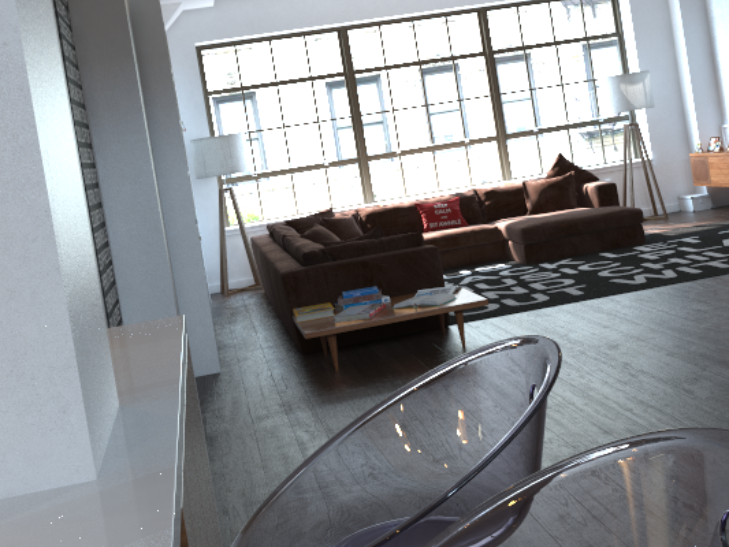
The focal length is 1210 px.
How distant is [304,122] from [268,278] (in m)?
3.83

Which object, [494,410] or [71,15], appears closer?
[494,410]

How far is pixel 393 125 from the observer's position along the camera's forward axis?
13.1m

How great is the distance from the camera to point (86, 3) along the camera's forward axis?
272 inches

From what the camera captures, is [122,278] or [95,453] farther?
[122,278]

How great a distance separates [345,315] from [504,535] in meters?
6.04

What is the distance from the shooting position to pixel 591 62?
1332cm

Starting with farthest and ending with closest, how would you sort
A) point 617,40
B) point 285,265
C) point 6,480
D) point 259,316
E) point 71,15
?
1. point 617,40
2. point 259,316
3. point 285,265
4. point 71,15
5. point 6,480

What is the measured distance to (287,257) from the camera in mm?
8935

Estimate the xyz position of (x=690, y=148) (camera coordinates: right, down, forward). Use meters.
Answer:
(3.61, -1.38, 13.20)

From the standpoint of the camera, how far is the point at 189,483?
2307 mm

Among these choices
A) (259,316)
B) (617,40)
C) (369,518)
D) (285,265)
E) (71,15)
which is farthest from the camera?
(617,40)

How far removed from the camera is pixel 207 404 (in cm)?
690

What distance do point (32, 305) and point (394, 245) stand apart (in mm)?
6317

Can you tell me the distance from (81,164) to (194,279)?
1923 mm

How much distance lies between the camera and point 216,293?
1256 cm

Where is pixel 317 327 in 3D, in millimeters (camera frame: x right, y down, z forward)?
(-270, 313, 7203)

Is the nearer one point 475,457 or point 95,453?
point 475,457

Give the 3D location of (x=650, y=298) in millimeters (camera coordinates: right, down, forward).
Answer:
(1873, 167, 7888)

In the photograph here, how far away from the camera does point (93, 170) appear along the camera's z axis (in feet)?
21.5

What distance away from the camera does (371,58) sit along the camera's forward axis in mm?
13020

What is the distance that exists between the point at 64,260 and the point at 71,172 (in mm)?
381

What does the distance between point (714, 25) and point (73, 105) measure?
8645 millimetres
